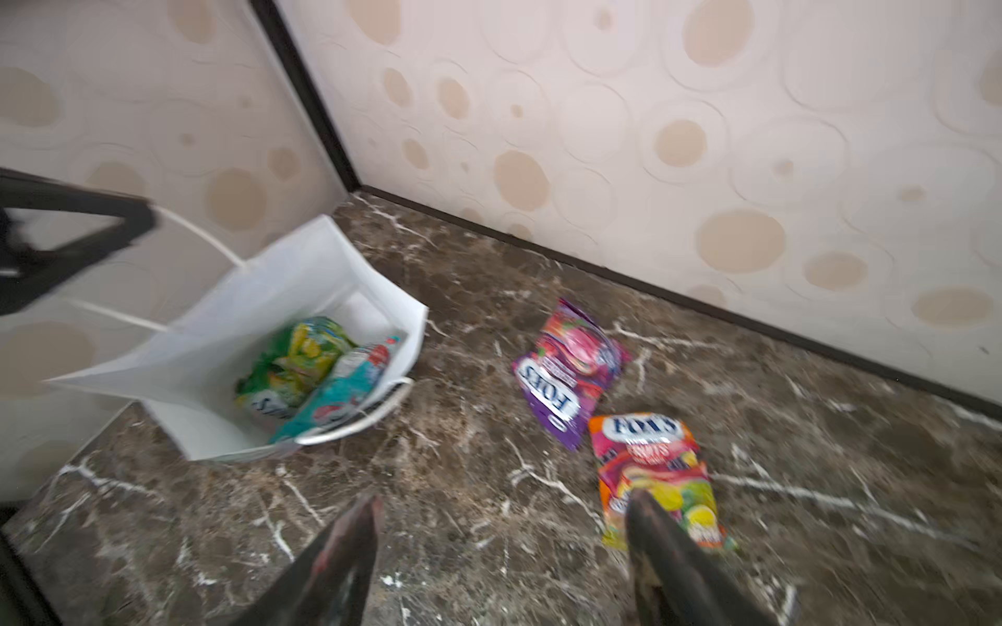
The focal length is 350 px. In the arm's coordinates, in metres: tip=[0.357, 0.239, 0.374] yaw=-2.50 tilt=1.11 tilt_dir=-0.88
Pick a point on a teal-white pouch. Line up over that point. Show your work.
Teal-white pouch: at (347, 390)
Going straight down, the gripper lands at: (532, 573)
Offset right in the image ≈ -0.185 m
Offset up in the image ≈ 0.140 m
Image right, in the arm's axes = (cos(yaw), sin(yaw)) = (cos(-2.50), sin(-2.50)) = (-0.801, -0.598)
Image up, in the arm's axes = (-sin(yaw), cos(yaw)) = (0.598, -0.801)
Move = offset right · image right + offset up · image up = -0.185 · (-0.801, -0.598) + 0.140 · (0.598, -0.801) = (0.232, -0.002) m
New position = tip + move = (0.357, 0.239) + (0.232, -0.002) = (0.589, 0.237) m
Length of the move = √(0.232² + (-0.002)²) = 0.232 m
Already lined up (within 0.02 m)? 0.232 ≥ 0.02, so no
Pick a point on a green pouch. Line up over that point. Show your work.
Green pouch: at (299, 358)
Going straight down, the gripper lands at: (532, 573)
Offset right in the image ≈ -0.258 m
Offset up in the image ≈ 0.183 m
Image right, in the arm's axes = (cos(yaw), sin(yaw)) = (cos(-2.50), sin(-2.50)) = (-0.801, -0.598)
Image up, in the arm's axes = (-sin(yaw), cos(yaw)) = (0.598, -0.801)
Move = offset right · image right + offset up · image up = -0.258 · (-0.801, -0.598) + 0.183 · (0.598, -0.801) = (0.316, 0.008) m
New position = tip + move = (0.357, 0.239) + (0.316, 0.008) = (0.673, 0.247) m
Length of the move = √(0.316² + 0.008²) = 0.316 m
Already lined up (within 0.02 m)? 0.316 ≥ 0.02, so no
